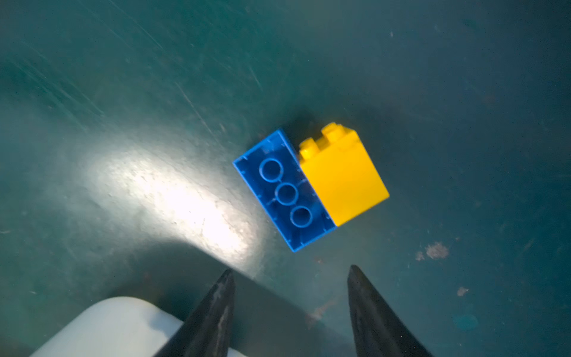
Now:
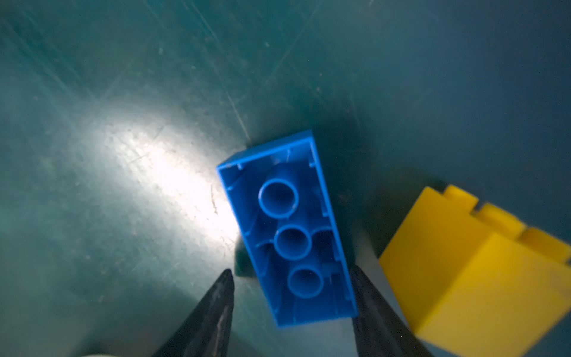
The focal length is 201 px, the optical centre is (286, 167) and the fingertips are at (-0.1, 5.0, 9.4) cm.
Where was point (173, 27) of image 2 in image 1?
[133, 44]
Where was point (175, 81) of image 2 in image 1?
[140, 78]
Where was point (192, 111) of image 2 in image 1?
[154, 96]
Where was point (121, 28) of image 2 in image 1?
[101, 50]
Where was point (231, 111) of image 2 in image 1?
[178, 91]
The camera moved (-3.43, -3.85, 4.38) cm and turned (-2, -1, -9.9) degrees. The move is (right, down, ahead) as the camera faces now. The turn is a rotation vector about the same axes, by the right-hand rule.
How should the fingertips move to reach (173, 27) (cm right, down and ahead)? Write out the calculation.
Match in image 1: (133, 44)
Lens distortion: small, but non-square pixels can throw off triangulation
Depth by eye ≈ 7.5 cm
Right of the camera ≈ -4.3 cm
Down from the camera ≈ -4.9 cm
Offset = (right, down, depth) - fingertips = (-4.3, -4.9, 7.5) - (-0.1, 5.0, 9.4) = (-4.2, -9.9, -1.9) cm
Between the fingers? no
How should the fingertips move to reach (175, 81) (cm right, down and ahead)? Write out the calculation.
Match in image 1: (140, 78)
Lens distortion: small, but non-square pixels can throw off triangulation
Depth by eye ≈ 8.0 cm
Right of the camera ≈ -4.4 cm
Down from the camera ≈ -3.2 cm
Offset = (right, down, depth) - fingertips = (-4.4, -3.2, 8.0) - (-0.1, 5.0, 9.4) = (-4.3, -8.2, -1.4) cm
Between the fingers? no
